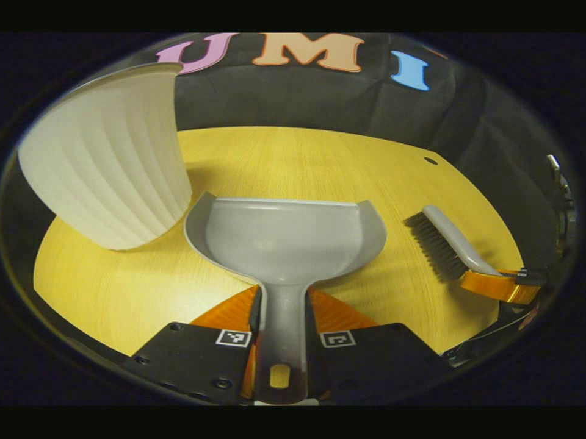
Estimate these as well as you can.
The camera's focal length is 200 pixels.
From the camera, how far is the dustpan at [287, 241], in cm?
Roughly 20.0 cm
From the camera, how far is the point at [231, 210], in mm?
Roughly 221 mm
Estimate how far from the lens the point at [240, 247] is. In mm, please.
Roughly 190 mm
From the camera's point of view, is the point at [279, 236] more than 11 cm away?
Yes
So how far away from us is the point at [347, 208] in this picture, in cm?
Roughly 23.3 cm
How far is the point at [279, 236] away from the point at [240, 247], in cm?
Roughly 4.3 cm
